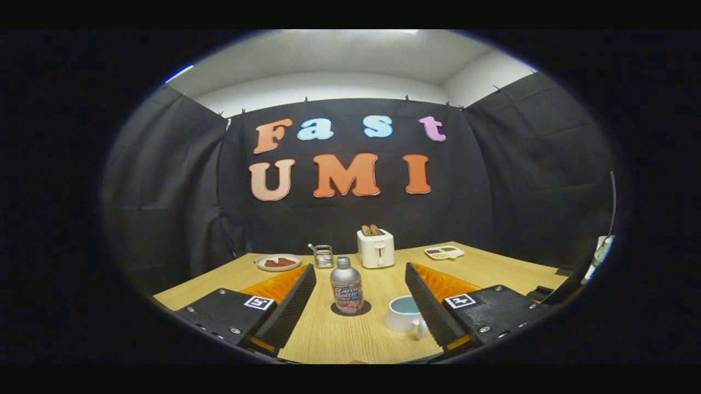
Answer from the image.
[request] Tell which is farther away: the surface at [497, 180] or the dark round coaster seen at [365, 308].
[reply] The surface at [497, 180].
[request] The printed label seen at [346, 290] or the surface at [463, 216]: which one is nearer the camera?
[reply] The printed label seen at [346, 290].
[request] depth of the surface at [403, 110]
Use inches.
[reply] 42.0 in.
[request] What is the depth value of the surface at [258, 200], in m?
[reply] 1.063 m.
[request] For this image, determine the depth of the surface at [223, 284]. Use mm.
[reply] 491 mm.
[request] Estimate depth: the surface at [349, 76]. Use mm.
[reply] 1632 mm.
